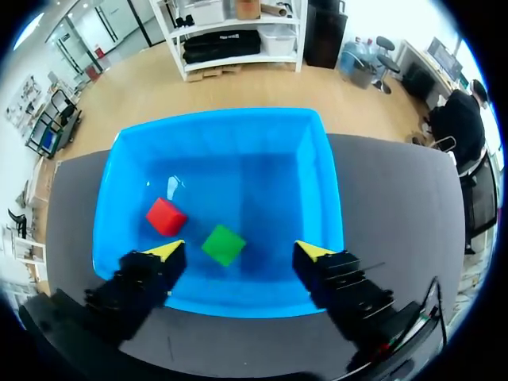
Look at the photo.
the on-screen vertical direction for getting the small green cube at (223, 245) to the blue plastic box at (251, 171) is up
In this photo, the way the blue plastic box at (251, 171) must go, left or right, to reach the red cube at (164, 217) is left.
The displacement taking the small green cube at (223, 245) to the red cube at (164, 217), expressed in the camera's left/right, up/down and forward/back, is 6.3 centimeters to the left, 2.3 centimeters up and 0.8 centimeters forward.
